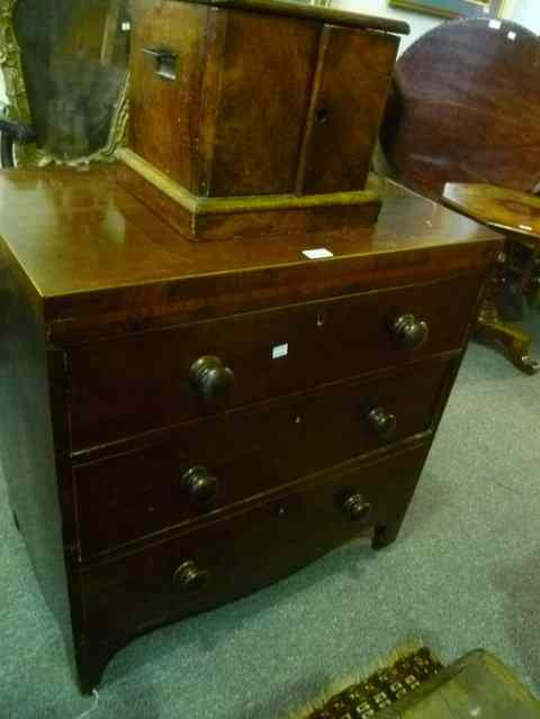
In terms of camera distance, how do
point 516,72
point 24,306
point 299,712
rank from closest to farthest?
point 24,306 → point 299,712 → point 516,72

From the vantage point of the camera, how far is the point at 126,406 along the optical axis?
0.77m

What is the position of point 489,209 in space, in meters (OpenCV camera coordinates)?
(0.83, -0.57, 2.10)

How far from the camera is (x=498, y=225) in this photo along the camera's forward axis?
1997 millimetres

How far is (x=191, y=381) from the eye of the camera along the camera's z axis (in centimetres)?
78

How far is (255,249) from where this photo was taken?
2.70 ft

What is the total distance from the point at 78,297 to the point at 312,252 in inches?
14.1

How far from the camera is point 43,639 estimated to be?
1.23 meters

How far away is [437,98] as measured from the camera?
2322mm

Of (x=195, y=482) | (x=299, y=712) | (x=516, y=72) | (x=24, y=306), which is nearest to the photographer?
(x=24, y=306)

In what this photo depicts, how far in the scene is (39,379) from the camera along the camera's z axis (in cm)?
72

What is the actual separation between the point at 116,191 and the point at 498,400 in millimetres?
1827

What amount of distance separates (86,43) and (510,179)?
1765 millimetres

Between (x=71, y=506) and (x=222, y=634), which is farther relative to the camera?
(x=222, y=634)

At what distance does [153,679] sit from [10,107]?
150 cm

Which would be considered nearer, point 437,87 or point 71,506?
point 71,506

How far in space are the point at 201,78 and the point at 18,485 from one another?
2.79 ft

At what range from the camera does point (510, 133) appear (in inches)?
90.0

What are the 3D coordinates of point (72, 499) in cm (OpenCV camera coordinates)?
(-28, 20, 80)

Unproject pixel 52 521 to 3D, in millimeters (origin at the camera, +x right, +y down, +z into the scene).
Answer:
(-350, 261, 896)

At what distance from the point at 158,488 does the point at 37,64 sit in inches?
50.6

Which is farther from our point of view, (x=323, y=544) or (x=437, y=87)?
(x=437, y=87)

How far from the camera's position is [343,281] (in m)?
0.86
